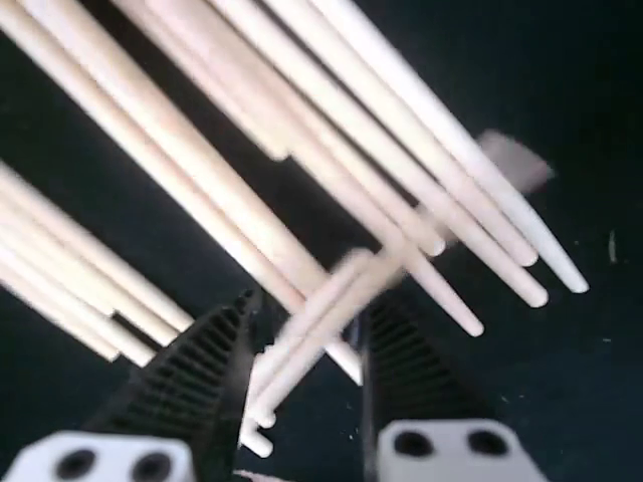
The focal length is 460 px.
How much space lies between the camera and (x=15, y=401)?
0.157 metres

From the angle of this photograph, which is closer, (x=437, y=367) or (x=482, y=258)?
(x=437, y=367)

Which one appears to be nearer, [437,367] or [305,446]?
[437,367]

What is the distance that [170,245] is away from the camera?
12.3cm

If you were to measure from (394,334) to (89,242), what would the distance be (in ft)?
0.270

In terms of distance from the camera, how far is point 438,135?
10.2 centimetres

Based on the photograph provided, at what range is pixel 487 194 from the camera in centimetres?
11.0

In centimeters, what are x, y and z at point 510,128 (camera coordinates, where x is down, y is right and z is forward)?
(-2.4, 4.3, 10.2)

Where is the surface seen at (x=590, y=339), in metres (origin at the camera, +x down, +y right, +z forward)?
(0.031, 0.080, 0.133)

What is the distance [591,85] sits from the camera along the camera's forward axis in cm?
9.6

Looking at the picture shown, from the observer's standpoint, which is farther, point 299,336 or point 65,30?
point 299,336

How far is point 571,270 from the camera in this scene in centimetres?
12.0

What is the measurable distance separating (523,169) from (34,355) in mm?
152

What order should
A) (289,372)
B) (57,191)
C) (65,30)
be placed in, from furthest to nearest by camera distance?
(289,372)
(57,191)
(65,30)

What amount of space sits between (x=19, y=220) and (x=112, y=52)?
52 mm

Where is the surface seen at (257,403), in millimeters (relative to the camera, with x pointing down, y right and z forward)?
(56, -19, 150)

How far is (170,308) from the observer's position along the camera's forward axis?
5.20 inches

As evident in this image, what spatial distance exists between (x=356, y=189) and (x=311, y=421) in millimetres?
90

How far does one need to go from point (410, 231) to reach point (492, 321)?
4.0cm

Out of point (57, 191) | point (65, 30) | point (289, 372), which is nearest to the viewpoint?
point (65, 30)

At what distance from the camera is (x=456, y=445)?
0.076 metres

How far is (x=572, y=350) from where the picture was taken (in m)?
0.136

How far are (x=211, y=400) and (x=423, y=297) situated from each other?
2.57 inches
